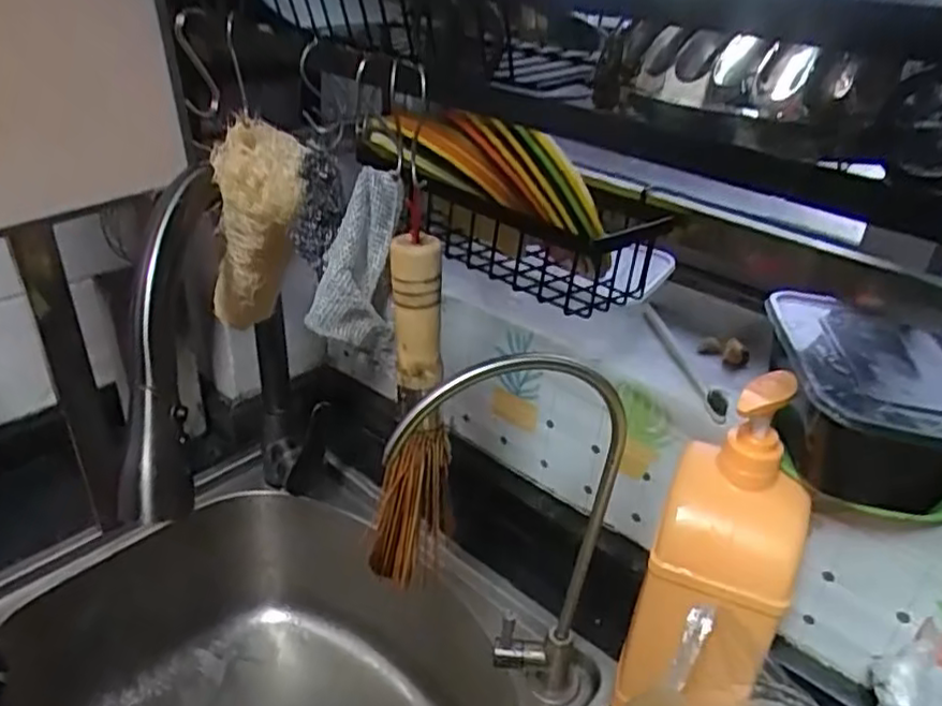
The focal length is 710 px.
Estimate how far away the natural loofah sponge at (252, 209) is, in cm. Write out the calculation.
Opposite edges: (248, 115), (241, 330)
Physical span across the view ≈ 16.0 cm
Apparent span = sqrt((248 - 241)^2 + (330 - 115)^2) = 215 px
Distance from the camera = focal length * physical span / apparent span = 710 * 16.0 / 215 = 52.8 cm
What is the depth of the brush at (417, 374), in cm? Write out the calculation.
Opposite edges: (428, 234), (404, 586)
Physical span across the view ≈ 22.7 cm
Apparent span = sqrt((428 - 404)^2 + (586 - 234)^2) = 353 px
Distance from the camera = focal length * physical span / apparent span = 710 * 22.7 / 353 = 45.7 cm
